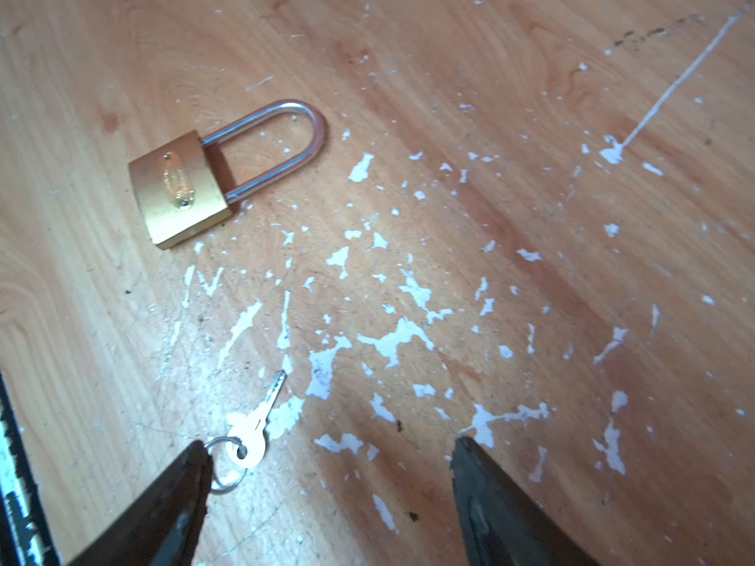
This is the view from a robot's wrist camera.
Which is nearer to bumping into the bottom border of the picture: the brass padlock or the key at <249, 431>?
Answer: the key
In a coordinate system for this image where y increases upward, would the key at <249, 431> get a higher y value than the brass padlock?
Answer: no
